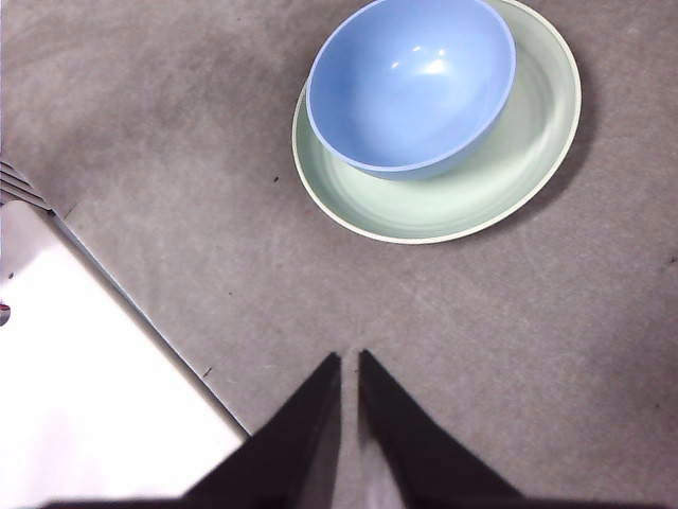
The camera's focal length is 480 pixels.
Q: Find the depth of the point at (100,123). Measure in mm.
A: Looks like 470 millimeters.
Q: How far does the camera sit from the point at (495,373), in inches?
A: 11.5 inches or so.
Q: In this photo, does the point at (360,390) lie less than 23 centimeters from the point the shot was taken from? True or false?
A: true
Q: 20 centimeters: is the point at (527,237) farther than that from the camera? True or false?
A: true
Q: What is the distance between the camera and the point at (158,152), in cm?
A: 43.6 centimeters or so.
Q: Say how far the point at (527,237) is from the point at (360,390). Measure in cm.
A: 23.3 centimeters or so.
